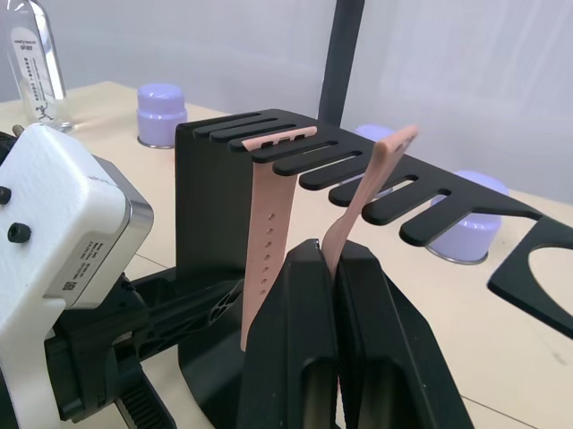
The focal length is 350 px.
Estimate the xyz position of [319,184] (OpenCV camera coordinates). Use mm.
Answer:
(10, -9, 101)

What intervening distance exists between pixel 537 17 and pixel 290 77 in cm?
42.9

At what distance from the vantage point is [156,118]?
0.487 metres

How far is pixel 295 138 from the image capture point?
123 mm

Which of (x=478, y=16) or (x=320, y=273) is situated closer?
(x=320, y=273)

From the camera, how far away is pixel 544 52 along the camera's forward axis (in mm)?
539

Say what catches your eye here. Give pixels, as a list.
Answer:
- ring [546, 268]

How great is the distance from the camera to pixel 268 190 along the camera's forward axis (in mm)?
122

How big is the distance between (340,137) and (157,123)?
1.386ft

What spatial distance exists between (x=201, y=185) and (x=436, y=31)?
0.613m

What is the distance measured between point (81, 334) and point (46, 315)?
18 millimetres

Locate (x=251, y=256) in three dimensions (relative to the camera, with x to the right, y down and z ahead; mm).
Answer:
(-13, 16, 140)

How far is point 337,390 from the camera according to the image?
61 mm

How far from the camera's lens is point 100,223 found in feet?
0.286

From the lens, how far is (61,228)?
3.27 inches

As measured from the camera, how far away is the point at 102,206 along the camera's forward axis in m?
0.086

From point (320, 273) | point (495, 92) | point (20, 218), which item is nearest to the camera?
point (320, 273)

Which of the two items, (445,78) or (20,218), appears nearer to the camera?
(20,218)
